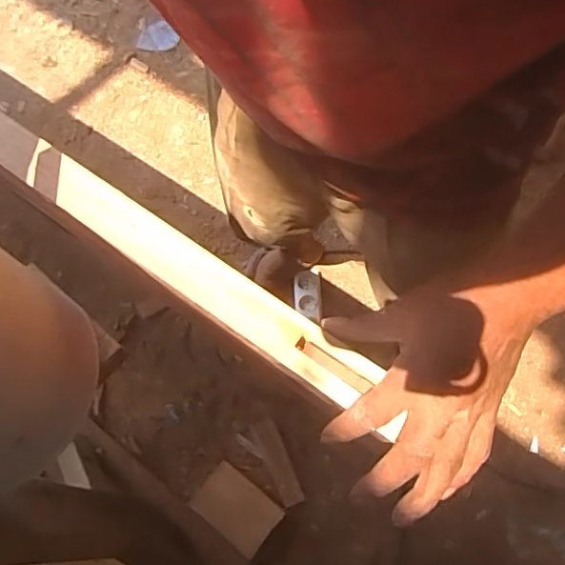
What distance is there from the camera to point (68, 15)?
168.1 cm

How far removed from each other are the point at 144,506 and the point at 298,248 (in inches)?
24.59

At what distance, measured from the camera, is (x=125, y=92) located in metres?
1.544

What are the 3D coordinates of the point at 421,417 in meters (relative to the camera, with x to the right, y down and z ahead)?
(0.086, 0.083, 0.329)

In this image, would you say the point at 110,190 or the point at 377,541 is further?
the point at 377,541

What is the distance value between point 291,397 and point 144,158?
29.43 inches

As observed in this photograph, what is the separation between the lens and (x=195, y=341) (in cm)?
125.3

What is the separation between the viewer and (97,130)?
4.914 feet

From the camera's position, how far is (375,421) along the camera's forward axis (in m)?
0.334

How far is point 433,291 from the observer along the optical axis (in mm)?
334

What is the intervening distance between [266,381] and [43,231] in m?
0.562

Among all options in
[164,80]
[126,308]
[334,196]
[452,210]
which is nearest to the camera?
[452,210]

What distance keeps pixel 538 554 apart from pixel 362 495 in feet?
3.055

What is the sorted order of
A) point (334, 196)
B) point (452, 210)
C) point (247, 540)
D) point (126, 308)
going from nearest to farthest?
point (452, 210), point (334, 196), point (247, 540), point (126, 308)

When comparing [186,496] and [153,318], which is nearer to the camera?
[186,496]

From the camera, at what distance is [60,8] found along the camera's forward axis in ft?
5.558

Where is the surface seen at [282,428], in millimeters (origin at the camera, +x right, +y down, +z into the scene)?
(2, 310, 1153)

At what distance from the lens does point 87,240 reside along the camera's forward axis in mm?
1244

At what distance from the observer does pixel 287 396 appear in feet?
3.893

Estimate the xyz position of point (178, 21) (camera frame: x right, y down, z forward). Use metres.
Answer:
(-0.060, -0.153, 0.326)

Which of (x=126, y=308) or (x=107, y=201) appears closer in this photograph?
(x=107, y=201)

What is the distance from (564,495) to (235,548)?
67.6 cm

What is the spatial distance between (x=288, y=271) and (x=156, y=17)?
91.2 centimetres
